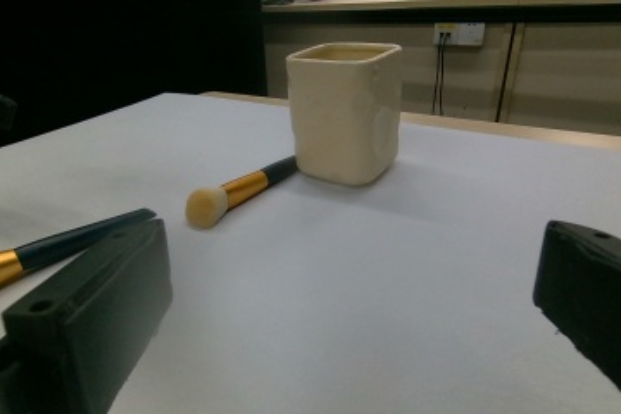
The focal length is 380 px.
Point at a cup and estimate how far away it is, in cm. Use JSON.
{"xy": [344, 75], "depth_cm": 27.9}
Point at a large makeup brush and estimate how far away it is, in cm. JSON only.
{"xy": [211, 200], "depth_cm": 29.0}
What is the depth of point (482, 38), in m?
1.302
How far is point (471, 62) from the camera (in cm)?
137.0
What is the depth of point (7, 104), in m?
0.292
